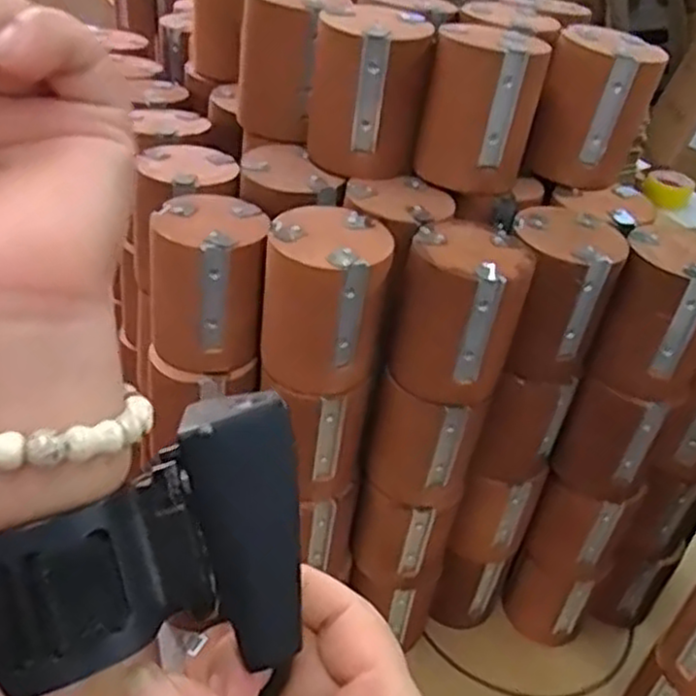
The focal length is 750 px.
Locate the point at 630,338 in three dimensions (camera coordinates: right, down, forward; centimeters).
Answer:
(19.6, -0.7, 51.7)

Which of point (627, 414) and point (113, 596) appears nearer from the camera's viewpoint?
point (113, 596)

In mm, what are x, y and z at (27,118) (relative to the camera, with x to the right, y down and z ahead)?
(-80, -58, 187)

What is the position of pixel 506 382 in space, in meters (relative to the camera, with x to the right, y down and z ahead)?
(0.114, 0.025, 0.536)

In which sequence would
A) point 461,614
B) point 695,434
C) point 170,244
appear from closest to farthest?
point 170,244 → point 695,434 → point 461,614

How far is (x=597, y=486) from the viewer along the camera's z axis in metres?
0.597

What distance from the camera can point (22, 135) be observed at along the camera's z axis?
0.187 metres

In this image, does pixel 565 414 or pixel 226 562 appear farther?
pixel 565 414

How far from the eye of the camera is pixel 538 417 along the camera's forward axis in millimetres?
553

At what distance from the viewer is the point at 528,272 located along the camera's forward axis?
463 millimetres

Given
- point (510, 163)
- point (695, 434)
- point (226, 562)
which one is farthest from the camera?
point (695, 434)

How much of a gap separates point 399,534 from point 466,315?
21.0 centimetres

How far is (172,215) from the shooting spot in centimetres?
49.4

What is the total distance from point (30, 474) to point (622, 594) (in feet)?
2.208

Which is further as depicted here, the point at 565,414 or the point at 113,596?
the point at 565,414

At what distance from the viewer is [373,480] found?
1.850 feet

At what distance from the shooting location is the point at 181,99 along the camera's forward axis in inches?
26.77

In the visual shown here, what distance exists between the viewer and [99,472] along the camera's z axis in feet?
0.559

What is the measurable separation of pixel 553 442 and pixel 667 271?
168 mm

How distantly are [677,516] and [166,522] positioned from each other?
1.878 ft

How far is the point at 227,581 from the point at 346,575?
45.7cm

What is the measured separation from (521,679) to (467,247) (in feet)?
1.449

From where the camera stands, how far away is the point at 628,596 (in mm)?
710
